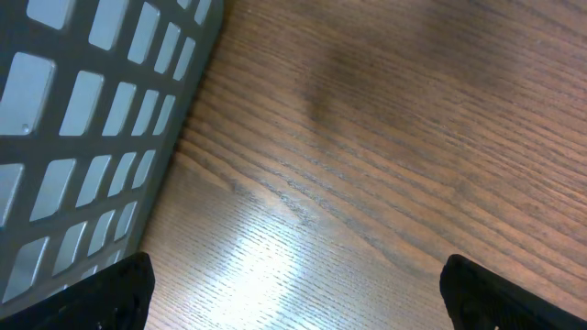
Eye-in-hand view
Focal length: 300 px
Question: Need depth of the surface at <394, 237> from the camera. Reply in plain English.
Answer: The distance from the camera to the surface at <394, 237> is 22.0 centimeters.

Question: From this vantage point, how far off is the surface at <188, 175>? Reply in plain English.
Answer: In camera coordinates, the surface at <188, 175> has a depth of 24.1 centimeters.

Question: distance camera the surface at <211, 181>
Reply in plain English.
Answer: The distance from the camera to the surface at <211, 181> is 23.8 centimeters.

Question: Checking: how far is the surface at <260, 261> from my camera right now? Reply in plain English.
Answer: The z-distance from the camera to the surface at <260, 261> is 23.6 centimeters.

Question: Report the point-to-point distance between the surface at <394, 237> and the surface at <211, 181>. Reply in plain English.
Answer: The vector from the surface at <394, 237> to the surface at <211, 181> has a length of 14.7 centimeters.

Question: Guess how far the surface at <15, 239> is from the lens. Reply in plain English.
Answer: In this image, the depth of the surface at <15, 239> is roughly 10.9 centimeters.

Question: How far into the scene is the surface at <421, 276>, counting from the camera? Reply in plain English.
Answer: The surface at <421, 276> sits 21.9 centimeters from the camera.

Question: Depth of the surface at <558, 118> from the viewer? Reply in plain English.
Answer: In camera coordinates, the surface at <558, 118> has a depth of 20.0 centimeters.

